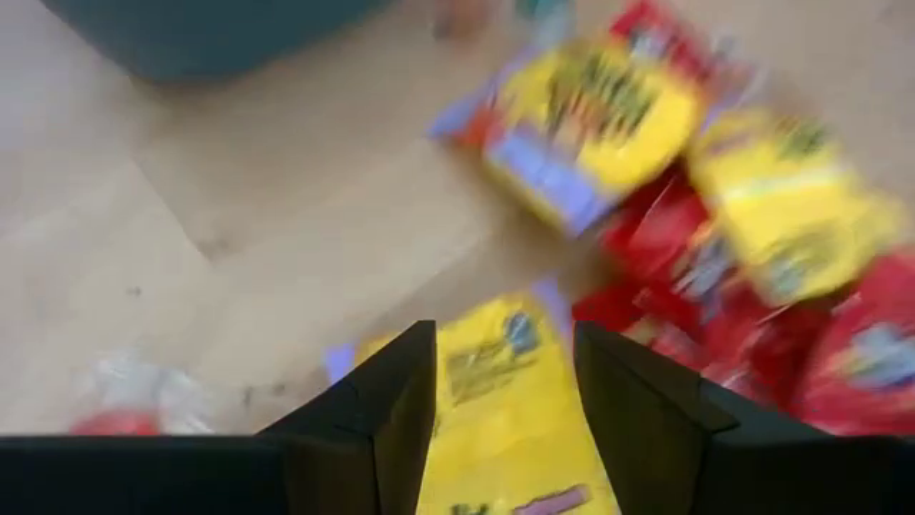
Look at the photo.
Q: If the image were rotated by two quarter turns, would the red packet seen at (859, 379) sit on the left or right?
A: Left.
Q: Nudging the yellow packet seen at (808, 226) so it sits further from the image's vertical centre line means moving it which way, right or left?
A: Right.
